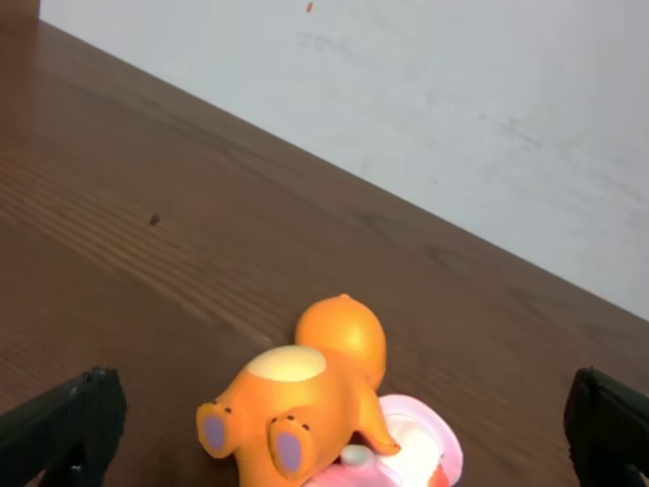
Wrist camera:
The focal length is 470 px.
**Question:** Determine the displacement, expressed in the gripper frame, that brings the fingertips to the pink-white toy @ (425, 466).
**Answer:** Right: 4.5cm, then down: 14.0cm, then forward: 8.9cm.

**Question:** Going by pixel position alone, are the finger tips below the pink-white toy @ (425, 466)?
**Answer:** No.

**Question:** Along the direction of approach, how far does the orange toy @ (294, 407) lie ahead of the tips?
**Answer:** About 8.4cm.

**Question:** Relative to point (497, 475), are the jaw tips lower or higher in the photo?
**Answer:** Higher.

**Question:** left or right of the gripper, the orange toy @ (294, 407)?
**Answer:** Left.

